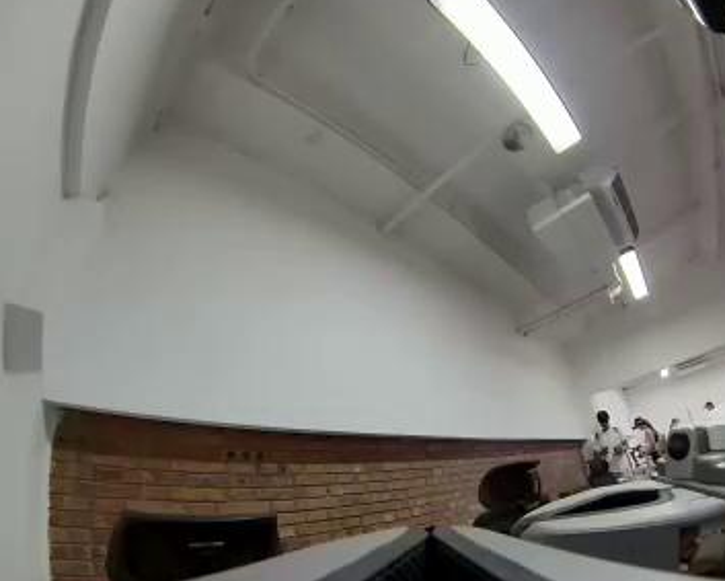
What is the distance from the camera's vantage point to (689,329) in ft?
10.769

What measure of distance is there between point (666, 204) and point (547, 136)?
274.0cm

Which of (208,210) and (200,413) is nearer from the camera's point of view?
(200,413)

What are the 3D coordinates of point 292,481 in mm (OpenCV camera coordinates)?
(-404, 964, 1421)

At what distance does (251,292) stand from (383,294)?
1.057 metres

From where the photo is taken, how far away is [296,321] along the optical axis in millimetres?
1871

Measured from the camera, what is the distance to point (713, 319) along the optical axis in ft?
9.910

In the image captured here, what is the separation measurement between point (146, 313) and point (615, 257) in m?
3.795

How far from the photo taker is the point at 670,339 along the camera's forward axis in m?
3.468

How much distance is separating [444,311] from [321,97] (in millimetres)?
2087

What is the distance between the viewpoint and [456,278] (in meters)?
3.452

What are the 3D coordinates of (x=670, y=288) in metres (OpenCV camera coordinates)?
(5.100, -0.362, 3.738)

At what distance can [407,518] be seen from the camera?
64.70 inches

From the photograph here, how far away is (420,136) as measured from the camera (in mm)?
2511

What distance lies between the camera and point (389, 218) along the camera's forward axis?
2951mm

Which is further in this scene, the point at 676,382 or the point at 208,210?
the point at 676,382

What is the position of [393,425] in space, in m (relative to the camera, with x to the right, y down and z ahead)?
(0.182, 0.881, 1.882)

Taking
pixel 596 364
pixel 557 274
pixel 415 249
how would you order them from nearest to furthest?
pixel 415 249, pixel 557 274, pixel 596 364

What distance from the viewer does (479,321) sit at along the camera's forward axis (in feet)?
10.842

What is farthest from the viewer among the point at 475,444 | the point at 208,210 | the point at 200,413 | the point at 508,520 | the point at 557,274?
the point at 557,274

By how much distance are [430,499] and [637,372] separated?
4.479m

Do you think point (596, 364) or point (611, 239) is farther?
point (596, 364)

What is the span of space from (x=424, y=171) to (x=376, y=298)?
1.261 m
